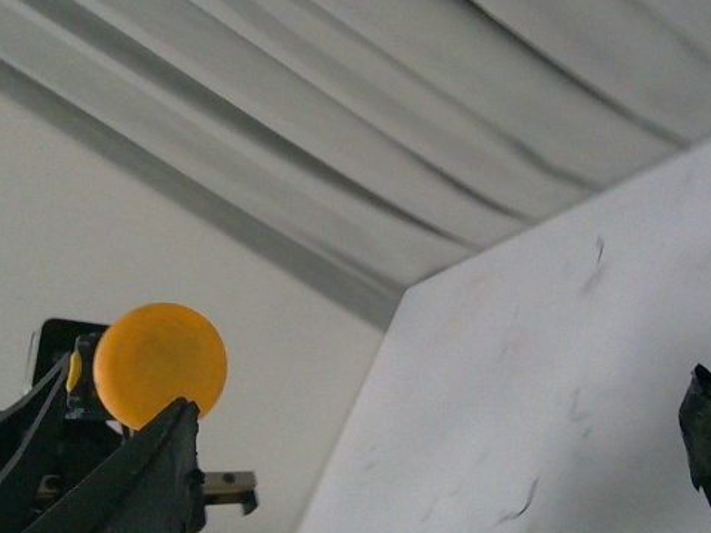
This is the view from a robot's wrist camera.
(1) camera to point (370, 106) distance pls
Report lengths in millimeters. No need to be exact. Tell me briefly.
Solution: Estimated at 616 millimeters.
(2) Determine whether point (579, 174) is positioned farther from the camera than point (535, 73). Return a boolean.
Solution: true
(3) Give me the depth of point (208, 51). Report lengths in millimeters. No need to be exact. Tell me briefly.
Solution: Roughly 644 millimeters.
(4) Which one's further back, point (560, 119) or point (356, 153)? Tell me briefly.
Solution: I think point (356, 153).
